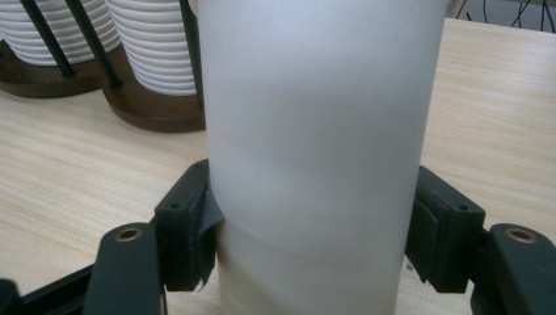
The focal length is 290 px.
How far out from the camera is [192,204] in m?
0.07

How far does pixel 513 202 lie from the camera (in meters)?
0.13

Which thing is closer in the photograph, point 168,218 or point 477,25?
point 168,218

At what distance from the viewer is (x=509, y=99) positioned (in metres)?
0.19

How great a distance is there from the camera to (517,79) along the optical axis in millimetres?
208

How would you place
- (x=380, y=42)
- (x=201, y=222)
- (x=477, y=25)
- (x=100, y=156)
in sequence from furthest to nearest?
1. (x=477, y=25)
2. (x=100, y=156)
3. (x=201, y=222)
4. (x=380, y=42)

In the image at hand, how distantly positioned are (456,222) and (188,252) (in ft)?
0.20

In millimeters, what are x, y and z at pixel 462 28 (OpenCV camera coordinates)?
(175, -123, 266)

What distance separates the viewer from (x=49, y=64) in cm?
19.1

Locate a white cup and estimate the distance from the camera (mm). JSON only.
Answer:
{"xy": [315, 158], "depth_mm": 53}

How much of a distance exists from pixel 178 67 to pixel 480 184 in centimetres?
16.9

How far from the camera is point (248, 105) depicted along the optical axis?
0.05 m

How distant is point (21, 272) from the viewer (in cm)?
11.4

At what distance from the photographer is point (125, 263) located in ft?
0.17

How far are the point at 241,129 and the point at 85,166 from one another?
13.4 centimetres

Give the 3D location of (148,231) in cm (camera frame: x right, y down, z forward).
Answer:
(-2.7, 1.6, 6.1)

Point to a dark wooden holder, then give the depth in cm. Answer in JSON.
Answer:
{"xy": [151, 109], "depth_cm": 16.4}

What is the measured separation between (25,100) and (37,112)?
0.02 metres

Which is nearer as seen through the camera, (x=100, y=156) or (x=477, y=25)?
(x=100, y=156)
